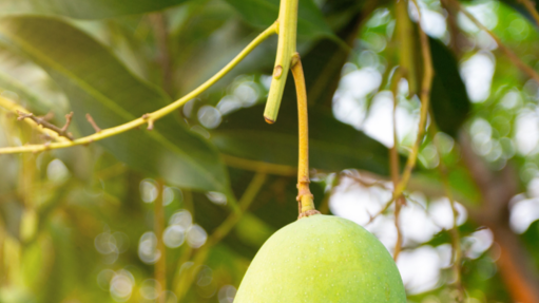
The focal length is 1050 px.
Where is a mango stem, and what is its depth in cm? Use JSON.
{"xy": [304, 143], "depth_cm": 41.7}
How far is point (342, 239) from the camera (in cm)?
43.0
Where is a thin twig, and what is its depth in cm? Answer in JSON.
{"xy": [460, 279], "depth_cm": 55.9}
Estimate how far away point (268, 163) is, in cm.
72.1
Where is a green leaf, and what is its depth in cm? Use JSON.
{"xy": [117, 103], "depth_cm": 63.2}
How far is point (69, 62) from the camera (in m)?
0.652
